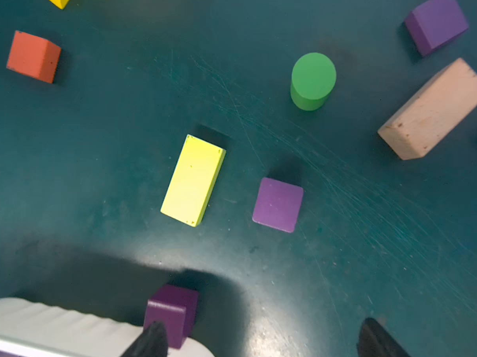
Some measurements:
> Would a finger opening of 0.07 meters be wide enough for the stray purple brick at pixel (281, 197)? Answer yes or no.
yes
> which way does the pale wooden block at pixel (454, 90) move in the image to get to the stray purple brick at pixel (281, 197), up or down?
down
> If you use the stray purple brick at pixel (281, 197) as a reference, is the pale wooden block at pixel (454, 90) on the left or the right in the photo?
right
